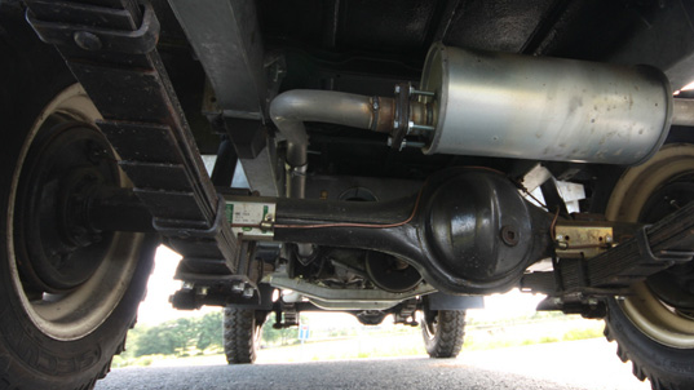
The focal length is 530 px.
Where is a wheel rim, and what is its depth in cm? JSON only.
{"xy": [56, 222], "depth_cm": 87.1}
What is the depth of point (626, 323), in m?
1.11
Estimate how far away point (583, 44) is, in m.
0.94
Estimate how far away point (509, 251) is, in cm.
94.4
